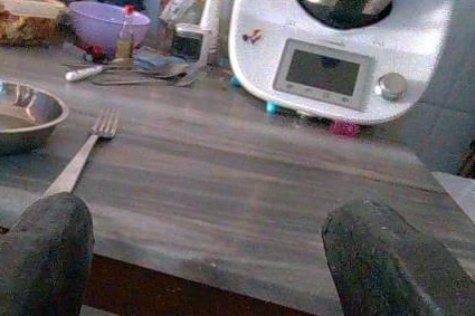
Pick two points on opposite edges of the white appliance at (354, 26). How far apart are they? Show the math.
Real size ≈ 29.1 cm
Opposite edges: (232, 23), (446, 30)
Size in the image = √((446 - 232)² + (30 - 23)²) = 214 px
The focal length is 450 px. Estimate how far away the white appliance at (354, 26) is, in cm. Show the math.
Depth = focal length · real size / size in the image = 450 · 29.1 / 214 = 61.2 cm
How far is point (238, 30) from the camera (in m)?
0.64
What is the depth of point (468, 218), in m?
0.43
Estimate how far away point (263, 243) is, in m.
0.31
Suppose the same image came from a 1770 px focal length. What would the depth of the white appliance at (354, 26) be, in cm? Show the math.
Depth = focal length · real size / size in the image = 1770 · 29.1 / 214 = 240.7 cm
